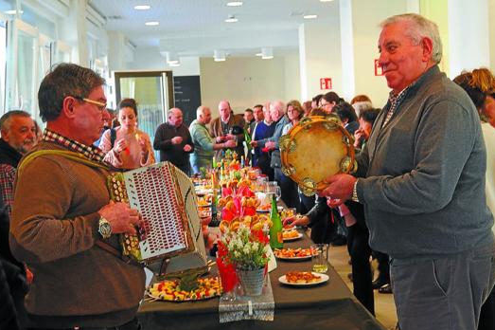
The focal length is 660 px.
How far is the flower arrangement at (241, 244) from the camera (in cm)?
261.5
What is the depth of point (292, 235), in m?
3.82
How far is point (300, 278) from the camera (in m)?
2.86
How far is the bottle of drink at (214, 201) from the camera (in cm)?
480.5
